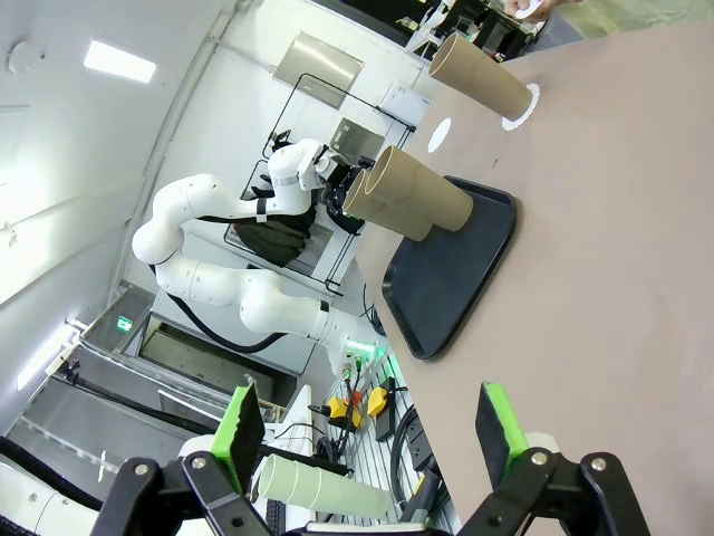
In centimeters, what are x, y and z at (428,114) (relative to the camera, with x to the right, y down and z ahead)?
(20.4, -47.8, 108.0)

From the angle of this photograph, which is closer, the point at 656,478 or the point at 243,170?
the point at 656,478

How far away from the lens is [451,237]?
64.7cm

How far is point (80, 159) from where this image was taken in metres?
2.464

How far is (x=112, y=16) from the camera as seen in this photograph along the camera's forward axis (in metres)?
1.916

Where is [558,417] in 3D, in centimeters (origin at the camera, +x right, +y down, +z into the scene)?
(17.4, 11.7, 30.7)

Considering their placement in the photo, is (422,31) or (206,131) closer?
(422,31)

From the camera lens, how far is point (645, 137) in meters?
0.316

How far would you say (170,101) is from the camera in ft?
11.281

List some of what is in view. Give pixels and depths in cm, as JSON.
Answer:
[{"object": "cups", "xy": [418, 195], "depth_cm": 58.5}, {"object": "tray", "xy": [446, 269], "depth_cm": 61.6}]

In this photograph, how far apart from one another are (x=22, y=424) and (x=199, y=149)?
3195 millimetres

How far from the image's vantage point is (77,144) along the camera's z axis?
2.334 meters

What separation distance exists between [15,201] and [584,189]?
113.14 inches

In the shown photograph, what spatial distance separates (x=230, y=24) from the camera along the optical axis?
3.531m

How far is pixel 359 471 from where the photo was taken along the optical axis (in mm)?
901

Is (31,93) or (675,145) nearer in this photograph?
(675,145)

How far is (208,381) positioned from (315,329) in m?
4.809

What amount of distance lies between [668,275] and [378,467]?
74.1 cm
